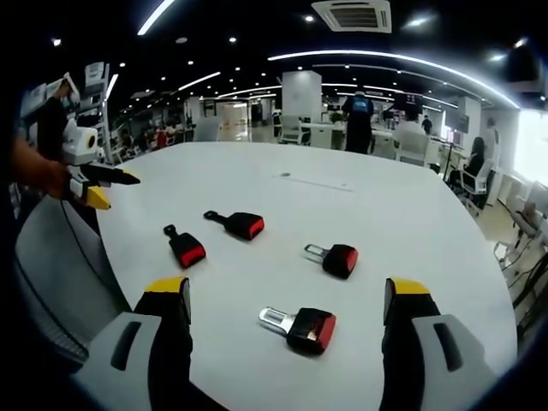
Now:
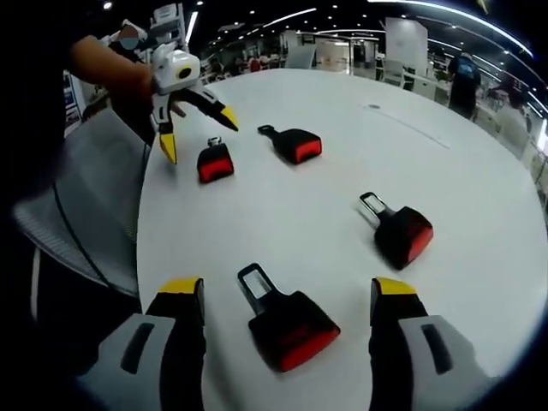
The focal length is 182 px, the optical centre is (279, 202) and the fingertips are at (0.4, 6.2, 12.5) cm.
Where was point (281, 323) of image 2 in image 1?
[305, 326]
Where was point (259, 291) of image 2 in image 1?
[278, 320]
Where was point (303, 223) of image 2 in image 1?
[275, 275]
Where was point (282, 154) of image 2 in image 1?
[237, 234]
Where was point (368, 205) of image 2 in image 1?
[311, 252]
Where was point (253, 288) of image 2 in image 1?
[273, 321]
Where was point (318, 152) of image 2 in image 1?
[262, 227]
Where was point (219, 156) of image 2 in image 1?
[191, 244]
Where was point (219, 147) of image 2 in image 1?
[184, 237]
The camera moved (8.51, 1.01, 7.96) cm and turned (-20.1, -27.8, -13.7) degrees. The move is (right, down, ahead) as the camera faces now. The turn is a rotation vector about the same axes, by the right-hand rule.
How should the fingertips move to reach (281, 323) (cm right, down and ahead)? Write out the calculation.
Same point in image 1: (305, 326)
Lens distortion: significant, but it mostly cancels in the depth
With the camera's turn undone = (305, 326) rotated by (20.1, 27.8, 13.7) degrees = (371, 272)
Disparity in x = 371 - 281 = 90 px
Pixels from centre = 371 - 279 = 92 px
Depth = (focal length × move right - pixels from centre × move ahead) / disparity = (182 × 8.51 - 92 × 7.96) / 90 = (1548.82 - 732.32) / 90 = 816.5 / 90 = 9.1 cm
Right of the camera ≈ 0.1 cm
Down from the camera ≈ 7.3 cm
Offset = (right, down, depth) - fingertips = (0.1, 7.3, 9.1) - (0.4, 6.2, 12.5) = (-0.3, 1.1, -3.4) cm
Between the fingers? maybe
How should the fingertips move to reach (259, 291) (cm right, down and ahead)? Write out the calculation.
Same point in image 1: (278, 320)
Lens distortion: too large to triangulate
Estimated depth ≈ 13.2 cm
Right of the camera ≈ -1.6 cm
Down from the camera ≈ 7.1 cm
Offset = (right, down, depth) - fingertips = (-1.6, 7.1, 13.2) - (0.4, 6.2, 12.5) = (-2.0, 0.9, 0.7) cm
Between the fingers? maybe
